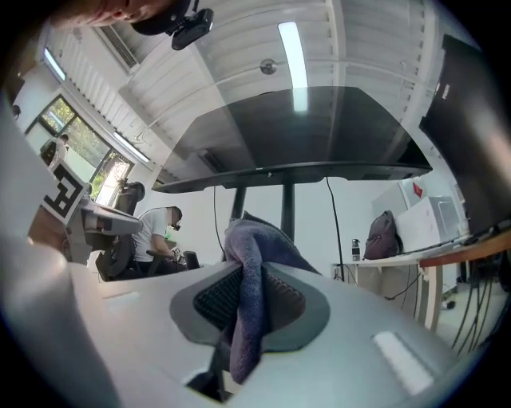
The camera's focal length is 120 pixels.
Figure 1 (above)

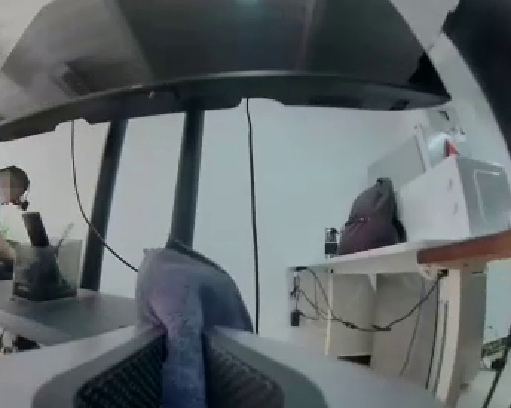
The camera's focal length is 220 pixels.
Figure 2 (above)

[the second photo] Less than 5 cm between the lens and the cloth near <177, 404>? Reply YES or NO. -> NO.
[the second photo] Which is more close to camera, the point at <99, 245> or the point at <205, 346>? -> Pretty sure it's the point at <205, 346>.
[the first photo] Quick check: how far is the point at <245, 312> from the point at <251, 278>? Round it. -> That's roughly 3 cm.
